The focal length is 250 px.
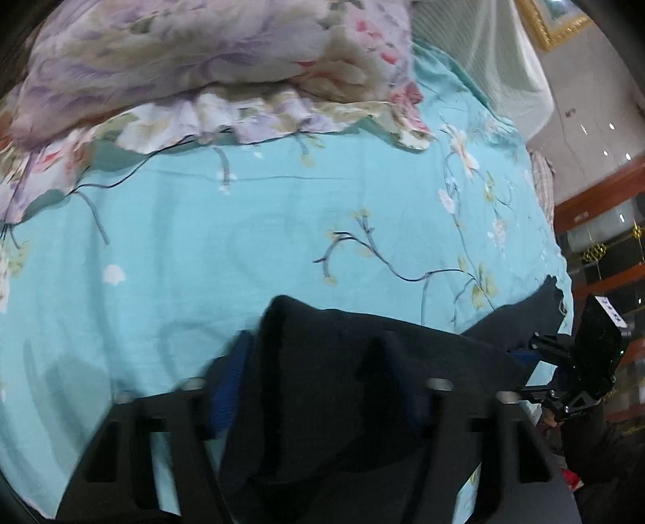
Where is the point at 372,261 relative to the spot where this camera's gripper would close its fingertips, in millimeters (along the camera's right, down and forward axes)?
(38, -40, 41)

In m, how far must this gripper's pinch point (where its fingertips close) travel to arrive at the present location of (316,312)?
0.012

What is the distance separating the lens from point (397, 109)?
0.743 ft

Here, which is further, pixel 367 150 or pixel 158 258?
pixel 367 150

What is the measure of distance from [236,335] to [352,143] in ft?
0.564

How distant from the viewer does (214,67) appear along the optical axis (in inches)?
4.54

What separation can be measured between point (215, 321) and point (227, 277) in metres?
0.024

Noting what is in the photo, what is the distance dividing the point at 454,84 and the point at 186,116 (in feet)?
1.474

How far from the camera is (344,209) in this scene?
17.0 centimetres

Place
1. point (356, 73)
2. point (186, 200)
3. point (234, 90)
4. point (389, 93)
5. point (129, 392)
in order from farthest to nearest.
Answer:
point (389, 93)
point (356, 73)
point (234, 90)
point (186, 200)
point (129, 392)

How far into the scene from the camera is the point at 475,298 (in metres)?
0.234

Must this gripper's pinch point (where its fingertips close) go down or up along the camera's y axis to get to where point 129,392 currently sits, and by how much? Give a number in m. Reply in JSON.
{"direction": "down", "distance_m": 0.024}

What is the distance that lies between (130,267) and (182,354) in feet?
0.165

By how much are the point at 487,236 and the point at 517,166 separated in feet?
1.628

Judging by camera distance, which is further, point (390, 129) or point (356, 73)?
point (390, 129)

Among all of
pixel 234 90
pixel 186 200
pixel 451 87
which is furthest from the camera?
pixel 451 87

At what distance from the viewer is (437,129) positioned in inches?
11.81

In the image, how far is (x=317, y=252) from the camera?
0.152 m

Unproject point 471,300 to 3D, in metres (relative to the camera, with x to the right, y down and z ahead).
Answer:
(0.165, 0.032, 0.230)

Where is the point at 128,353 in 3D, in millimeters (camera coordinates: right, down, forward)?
(-89, 40, 88)

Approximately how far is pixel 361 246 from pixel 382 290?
3.4cm

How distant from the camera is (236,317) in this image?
120 mm

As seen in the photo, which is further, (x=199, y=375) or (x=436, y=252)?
(x=436, y=252)

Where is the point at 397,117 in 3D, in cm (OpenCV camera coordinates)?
(8.8, -17.0, 22.9)

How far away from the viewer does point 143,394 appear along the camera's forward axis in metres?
0.086

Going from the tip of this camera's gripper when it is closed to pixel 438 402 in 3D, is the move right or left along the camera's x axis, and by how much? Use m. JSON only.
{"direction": "right", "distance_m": 0.039}

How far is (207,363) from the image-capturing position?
10.7 cm
